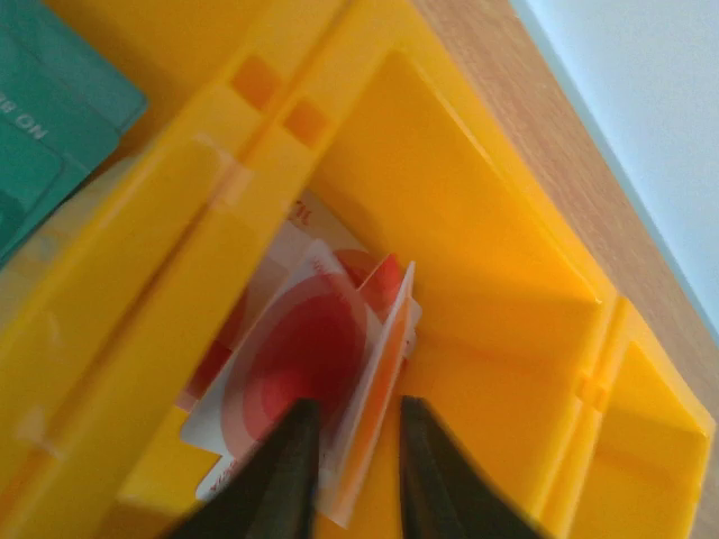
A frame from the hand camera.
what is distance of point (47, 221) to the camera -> 0.100 m.
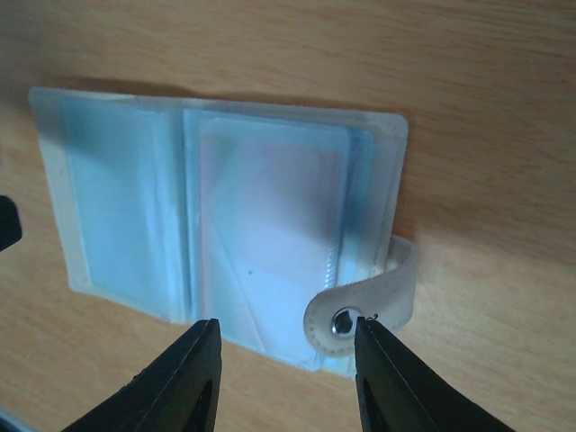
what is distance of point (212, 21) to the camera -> 0.124 m.
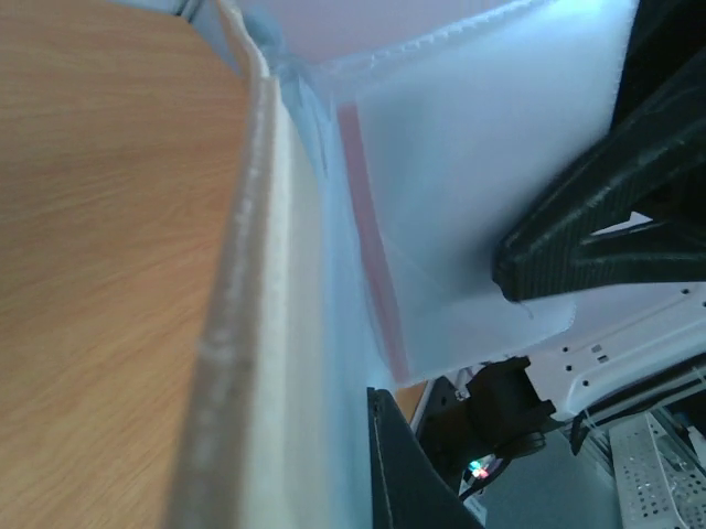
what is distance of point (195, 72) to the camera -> 0.662 m.
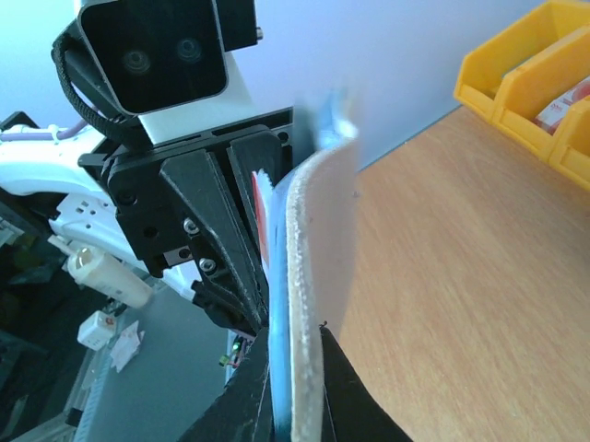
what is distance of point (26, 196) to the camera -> 0.408 m.
